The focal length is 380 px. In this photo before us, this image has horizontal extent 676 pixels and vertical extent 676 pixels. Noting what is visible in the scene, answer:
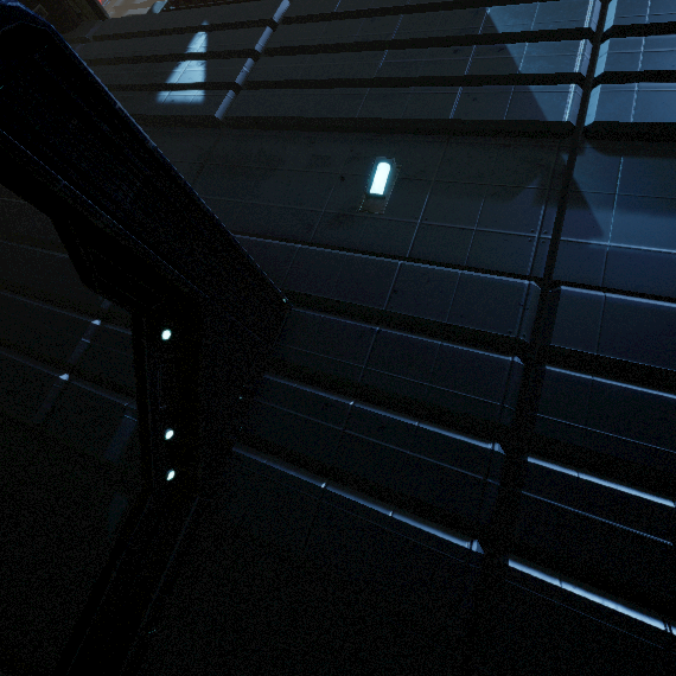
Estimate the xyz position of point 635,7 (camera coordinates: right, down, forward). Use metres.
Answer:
(4.29, -4.76, 5.32)

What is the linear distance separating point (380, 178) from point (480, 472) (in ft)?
13.7

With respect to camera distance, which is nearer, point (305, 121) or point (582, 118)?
point (582, 118)

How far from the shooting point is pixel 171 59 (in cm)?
858

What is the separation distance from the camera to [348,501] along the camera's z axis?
3928 millimetres

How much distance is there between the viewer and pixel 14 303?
21.9 ft

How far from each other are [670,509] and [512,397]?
4.86 ft

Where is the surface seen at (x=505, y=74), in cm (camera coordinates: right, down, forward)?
(249, -391, 552)

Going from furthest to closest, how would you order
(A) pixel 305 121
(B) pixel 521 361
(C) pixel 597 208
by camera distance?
(A) pixel 305 121
(C) pixel 597 208
(B) pixel 521 361

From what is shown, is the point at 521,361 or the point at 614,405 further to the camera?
the point at 521,361

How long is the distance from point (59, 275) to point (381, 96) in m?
6.21

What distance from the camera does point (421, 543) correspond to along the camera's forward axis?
3.60 metres

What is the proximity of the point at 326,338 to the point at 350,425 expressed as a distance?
1.11m

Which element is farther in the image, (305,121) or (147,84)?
(147,84)

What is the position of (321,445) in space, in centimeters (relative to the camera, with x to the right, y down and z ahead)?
(-17, 119, 422)

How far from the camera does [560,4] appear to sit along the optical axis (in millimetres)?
5755

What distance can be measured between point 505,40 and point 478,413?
5.96 metres

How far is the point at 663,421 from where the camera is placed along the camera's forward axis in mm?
3418

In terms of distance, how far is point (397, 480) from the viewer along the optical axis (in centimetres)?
387

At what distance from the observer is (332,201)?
19.1 feet

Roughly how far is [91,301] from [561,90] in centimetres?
764

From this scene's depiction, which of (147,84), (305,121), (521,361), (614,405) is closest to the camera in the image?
(614,405)

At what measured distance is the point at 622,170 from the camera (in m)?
4.67
